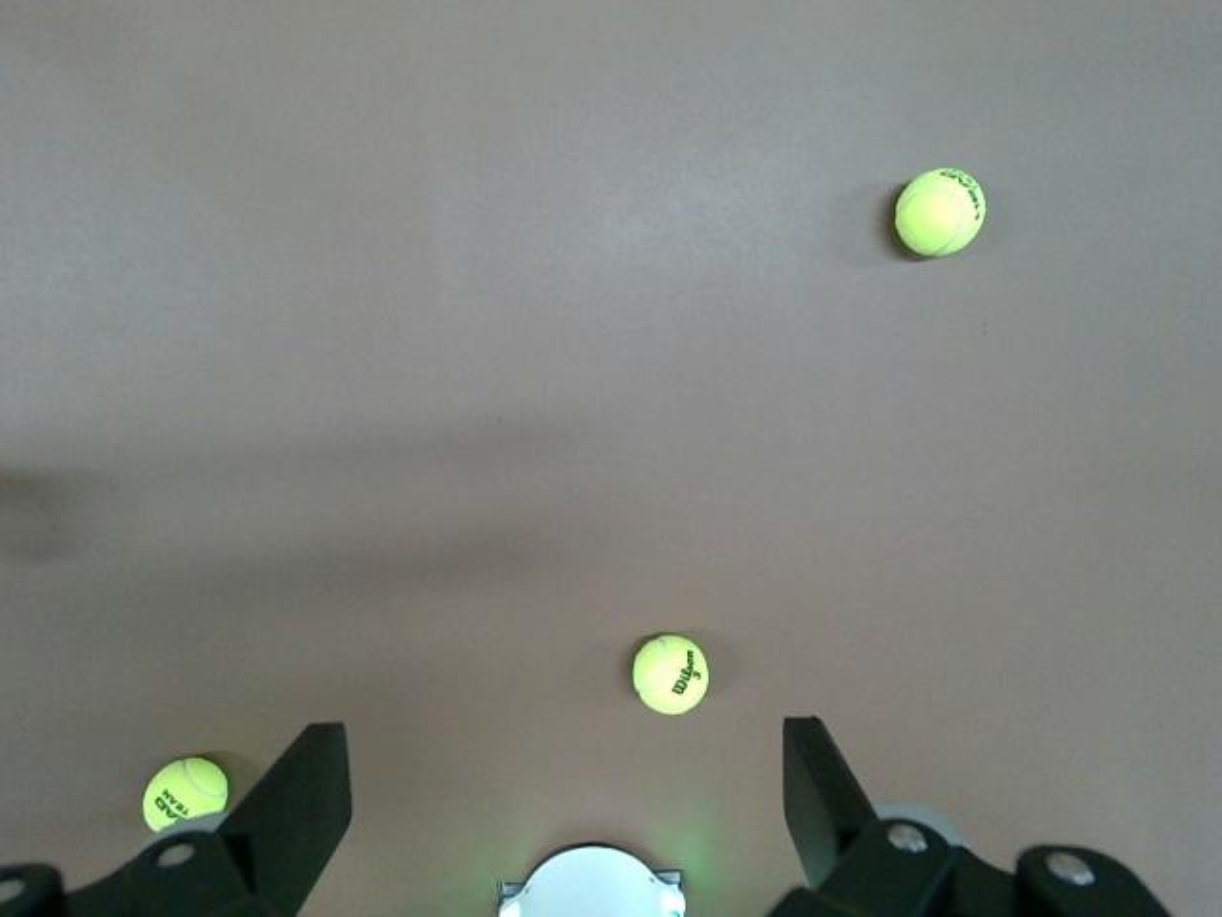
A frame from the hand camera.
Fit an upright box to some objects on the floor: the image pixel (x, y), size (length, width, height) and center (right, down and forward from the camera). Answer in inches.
yellow tennis ball: [942, 211]; [2.6, 2.2, 2.2]; [10.2, -7.7, 23.3] in
yellow tennis ball: [671, 671]; [2.4, 2.3, 2.3]; [2.1, 7.5, 26.4] in

